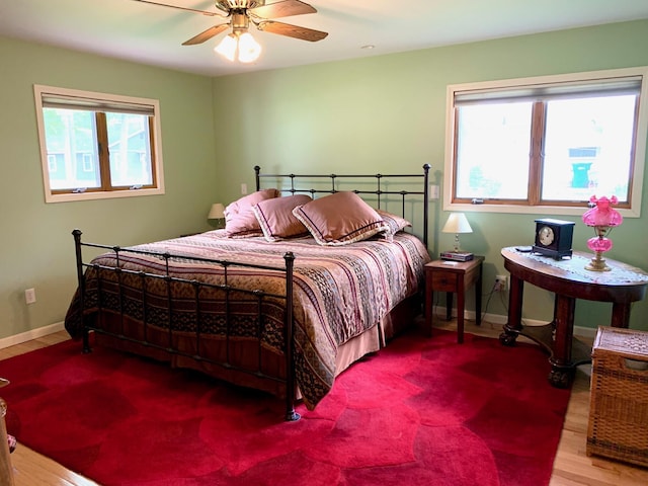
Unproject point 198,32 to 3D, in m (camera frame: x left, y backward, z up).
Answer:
(0.93, -3.58, 1.56)

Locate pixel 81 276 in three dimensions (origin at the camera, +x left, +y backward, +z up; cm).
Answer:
(173, -345, -24)

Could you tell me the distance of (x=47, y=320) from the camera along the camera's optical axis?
13.2 ft

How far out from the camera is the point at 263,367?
2768mm

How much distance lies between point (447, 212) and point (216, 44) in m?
2.39

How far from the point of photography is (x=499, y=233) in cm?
402

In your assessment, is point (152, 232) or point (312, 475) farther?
point (152, 232)

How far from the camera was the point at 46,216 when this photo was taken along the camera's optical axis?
3949 millimetres

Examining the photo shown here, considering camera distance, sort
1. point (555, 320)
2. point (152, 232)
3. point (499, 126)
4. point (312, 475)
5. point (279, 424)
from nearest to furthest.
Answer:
point (312, 475) → point (279, 424) → point (555, 320) → point (499, 126) → point (152, 232)

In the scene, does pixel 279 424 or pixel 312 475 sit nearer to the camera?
pixel 312 475

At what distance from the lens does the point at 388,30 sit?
359 centimetres

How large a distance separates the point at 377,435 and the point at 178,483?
3.19 feet

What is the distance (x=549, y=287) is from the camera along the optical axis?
9.57 ft

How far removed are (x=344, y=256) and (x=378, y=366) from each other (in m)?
0.79

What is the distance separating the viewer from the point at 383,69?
4.33 meters

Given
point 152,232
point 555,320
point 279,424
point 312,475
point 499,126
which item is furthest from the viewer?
point 152,232

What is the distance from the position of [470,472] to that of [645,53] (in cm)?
307

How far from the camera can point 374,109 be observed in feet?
14.5

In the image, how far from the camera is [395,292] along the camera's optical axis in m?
3.61

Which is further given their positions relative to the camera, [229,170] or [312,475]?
[229,170]

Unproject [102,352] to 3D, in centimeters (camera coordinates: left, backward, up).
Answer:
(163, -356, -81)

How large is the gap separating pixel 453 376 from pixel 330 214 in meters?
1.52

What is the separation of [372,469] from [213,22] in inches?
117
